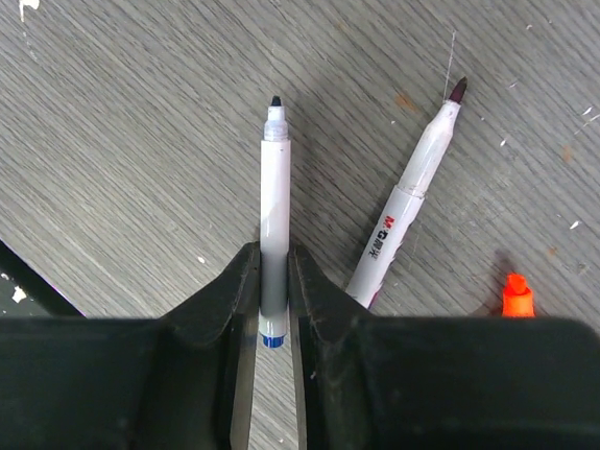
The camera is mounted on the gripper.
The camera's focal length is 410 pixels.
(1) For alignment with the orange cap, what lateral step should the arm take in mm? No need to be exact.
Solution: 75 to the right
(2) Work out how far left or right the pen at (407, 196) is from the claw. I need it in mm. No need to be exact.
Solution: 42 to the right
